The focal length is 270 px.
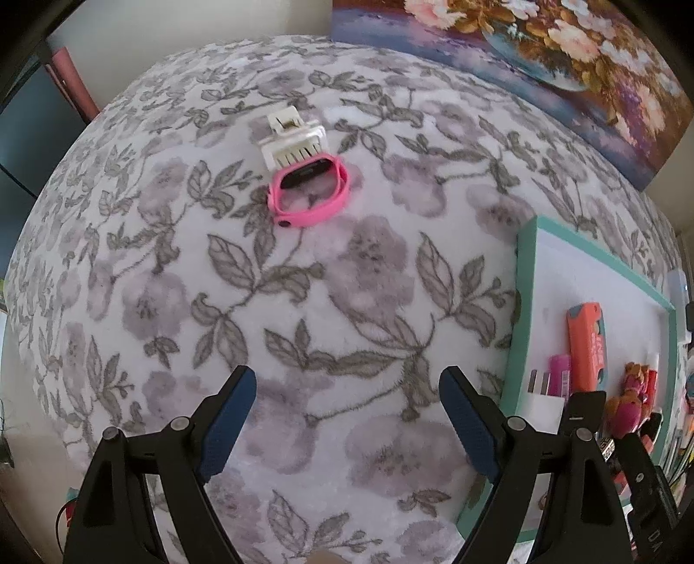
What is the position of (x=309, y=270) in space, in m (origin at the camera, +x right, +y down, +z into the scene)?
(-0.023, -0.018, 0.173)

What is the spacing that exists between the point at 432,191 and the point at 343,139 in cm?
9.1

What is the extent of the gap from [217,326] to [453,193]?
20.0 cm

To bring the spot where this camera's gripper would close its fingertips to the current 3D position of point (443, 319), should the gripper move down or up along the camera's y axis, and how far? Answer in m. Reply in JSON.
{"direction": "up", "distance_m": 0.021}

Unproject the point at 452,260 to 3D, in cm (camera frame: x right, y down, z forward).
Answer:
(7.4, -2.6, 17.3)

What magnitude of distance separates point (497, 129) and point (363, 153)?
16.4 centimetres

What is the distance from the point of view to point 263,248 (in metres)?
0.178

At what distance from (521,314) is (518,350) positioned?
0.082ft

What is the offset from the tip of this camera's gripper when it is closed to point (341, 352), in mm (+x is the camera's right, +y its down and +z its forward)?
(-3, -2, 28)

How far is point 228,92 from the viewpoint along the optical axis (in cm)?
24.1

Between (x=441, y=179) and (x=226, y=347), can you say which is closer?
(x=226, y=347)

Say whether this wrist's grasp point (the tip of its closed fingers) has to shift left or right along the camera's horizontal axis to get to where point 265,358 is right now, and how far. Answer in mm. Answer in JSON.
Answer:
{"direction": "left", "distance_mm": 50}

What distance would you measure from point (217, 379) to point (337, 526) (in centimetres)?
12.7

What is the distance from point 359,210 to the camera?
184mm

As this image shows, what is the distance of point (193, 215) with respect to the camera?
0.187 m

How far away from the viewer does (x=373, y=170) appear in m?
0.194

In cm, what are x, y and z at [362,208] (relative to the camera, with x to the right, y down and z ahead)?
(1.2, -6.5, 18.5)

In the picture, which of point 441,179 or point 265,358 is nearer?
point 265,358

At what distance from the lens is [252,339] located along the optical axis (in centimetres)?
16.1

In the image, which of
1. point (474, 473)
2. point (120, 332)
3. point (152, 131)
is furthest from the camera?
point (152, 131)

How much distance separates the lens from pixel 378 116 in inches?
8.39

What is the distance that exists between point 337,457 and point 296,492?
3.8 cm

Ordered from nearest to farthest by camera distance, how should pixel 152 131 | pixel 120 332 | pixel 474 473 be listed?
pixel 474 473
pixel 120 332
pixel 152 131

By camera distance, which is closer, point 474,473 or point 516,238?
point 474,473

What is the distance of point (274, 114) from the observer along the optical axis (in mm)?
159

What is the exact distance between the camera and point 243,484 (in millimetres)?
134

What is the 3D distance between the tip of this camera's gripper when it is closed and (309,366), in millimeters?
34
